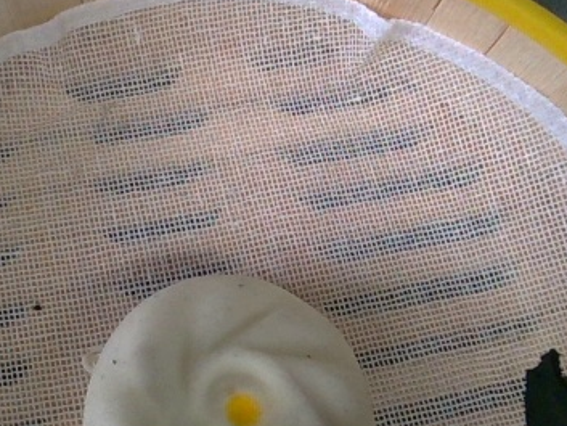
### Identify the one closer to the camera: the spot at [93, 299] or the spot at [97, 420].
The spot at [97, 420] is the nearer one.

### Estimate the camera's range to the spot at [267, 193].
About 16.3 cm.

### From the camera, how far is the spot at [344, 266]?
The depth is 16.0 cm.

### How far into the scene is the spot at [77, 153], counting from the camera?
Approximately 15.6 cm.

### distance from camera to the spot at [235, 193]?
16.2 cm.

